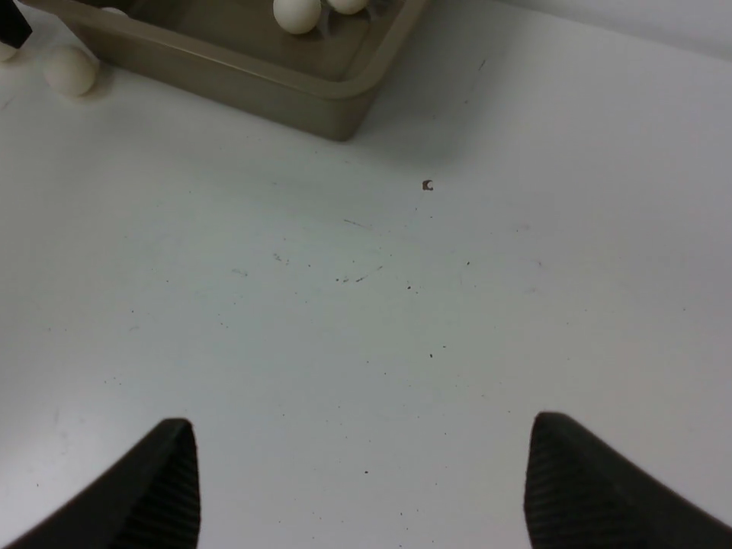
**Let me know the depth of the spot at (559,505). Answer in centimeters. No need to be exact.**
10 cm

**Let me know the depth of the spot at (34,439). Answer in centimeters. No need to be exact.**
44 cm

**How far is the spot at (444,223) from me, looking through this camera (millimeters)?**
514 mm

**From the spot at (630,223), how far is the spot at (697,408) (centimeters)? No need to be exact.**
14 cm

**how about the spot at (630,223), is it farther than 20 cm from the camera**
yes

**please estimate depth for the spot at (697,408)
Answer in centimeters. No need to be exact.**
45 cm

